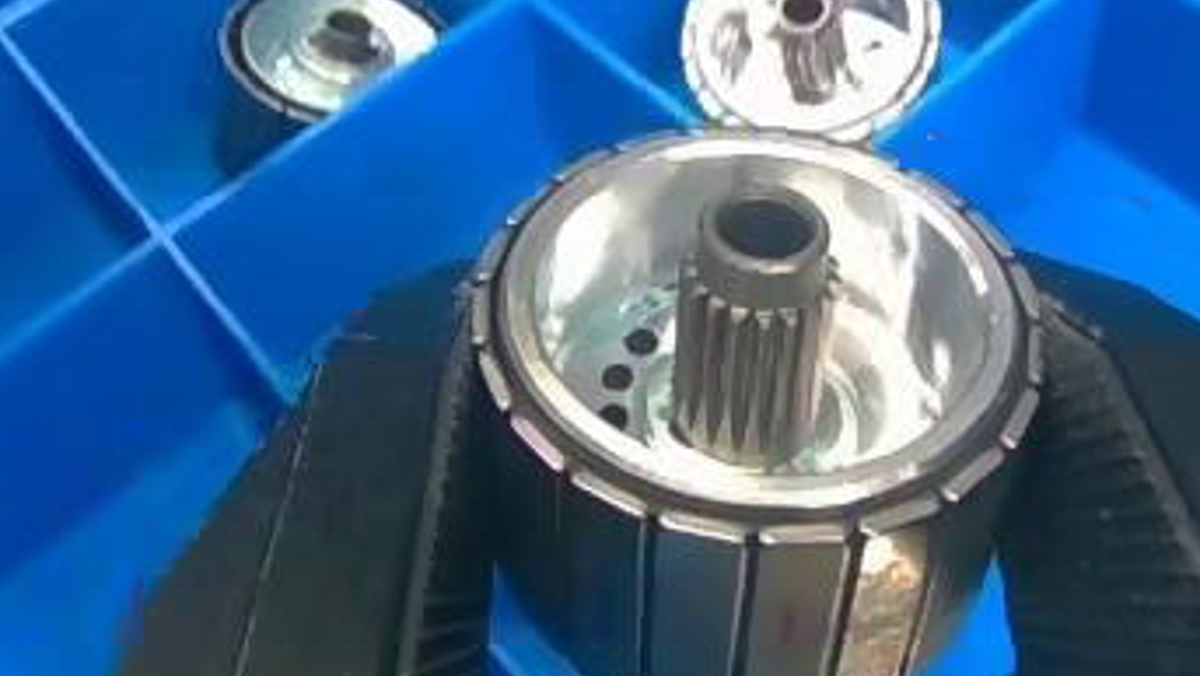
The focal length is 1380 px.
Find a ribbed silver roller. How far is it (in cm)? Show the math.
Pixel: (750, 523)
Opposite edges: (501, 453), (1037, 399)
Apparent size = sqrt((1037 - 501)^2 + (453 - 399)^2) = 539 px
Actual size: about 3.1 cm
Depth = focal length * actual size / apparent size = 1380 * 3.1 / 539 = 7.9 cm
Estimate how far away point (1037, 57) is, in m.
0.178
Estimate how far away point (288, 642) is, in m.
0.061
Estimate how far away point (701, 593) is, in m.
0.077
